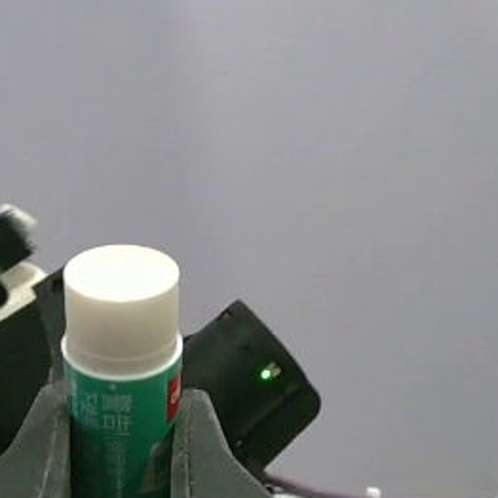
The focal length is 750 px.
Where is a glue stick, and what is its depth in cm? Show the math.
Location: (124, 333)
Endpoints: (73, 434), (172, 434)
Size in pixels = 172 - 73 = 99 px
Physical size ≈ 1.6 cm
Depth = focal length * physical size / size in pixels = 750 * 1.6 / 99 = 12.1 cm
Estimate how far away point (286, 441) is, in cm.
38.0
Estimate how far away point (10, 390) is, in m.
0.302
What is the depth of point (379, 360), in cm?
77.6
